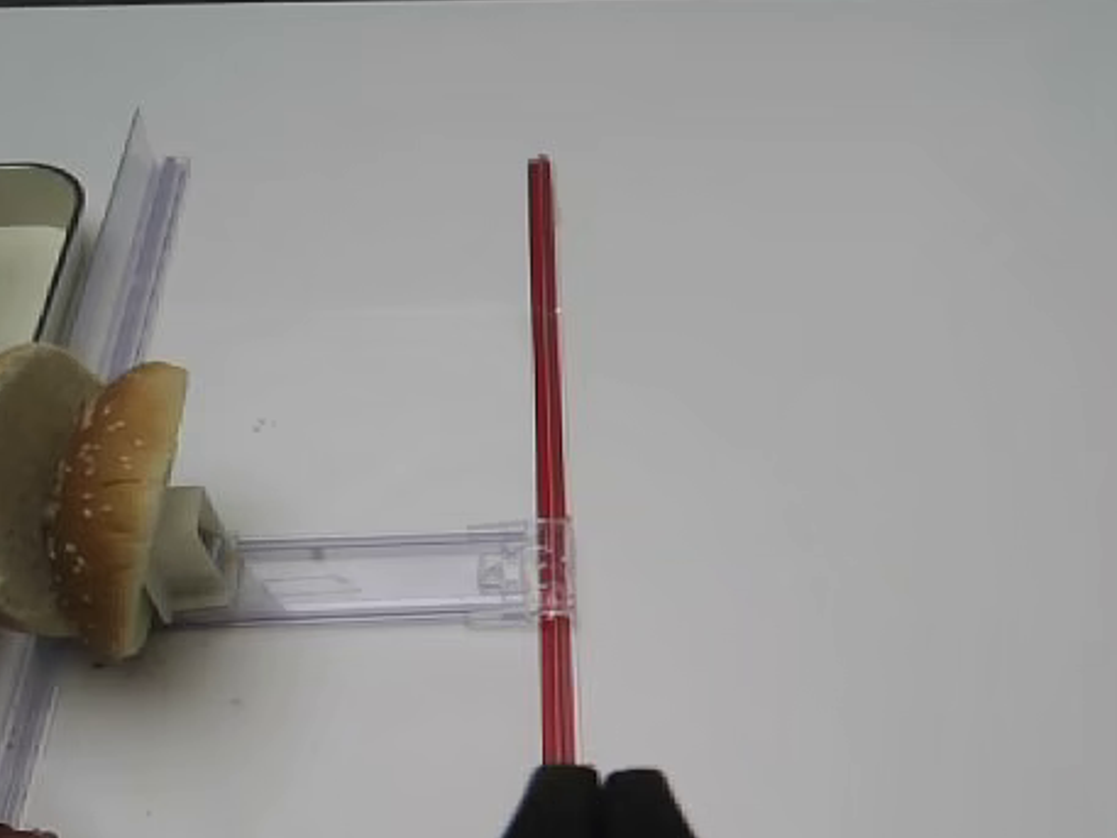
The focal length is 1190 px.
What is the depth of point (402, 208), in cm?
52.3
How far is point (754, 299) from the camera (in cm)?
49.2
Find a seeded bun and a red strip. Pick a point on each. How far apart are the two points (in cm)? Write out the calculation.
Seeded bun: pixel (116, 470), depth ≈ 32.8 cm
Red strip: pixel (543, 360), depth ≈ 47.0 cm
Gap across the image ≈ 12.1 cm
Depth gap = 47.0 - 32.8 = 14.2 cm
Total distance = √(gap across the image² + depth gap²) = √(12.1² + 14.2²) = 18.7 cm
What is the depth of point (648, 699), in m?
0.382
